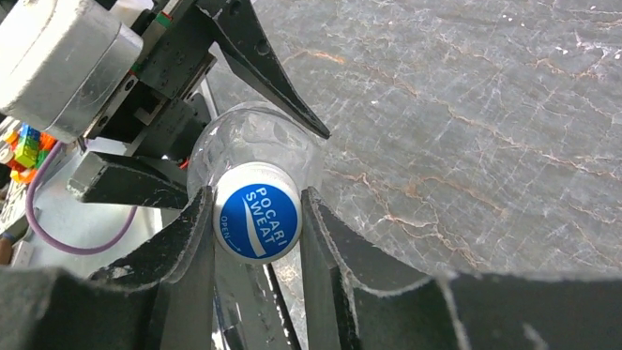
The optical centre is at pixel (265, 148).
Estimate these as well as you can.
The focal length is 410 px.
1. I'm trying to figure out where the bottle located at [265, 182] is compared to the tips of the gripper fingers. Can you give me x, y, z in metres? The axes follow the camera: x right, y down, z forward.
(0.002, -0.006, -0.015)
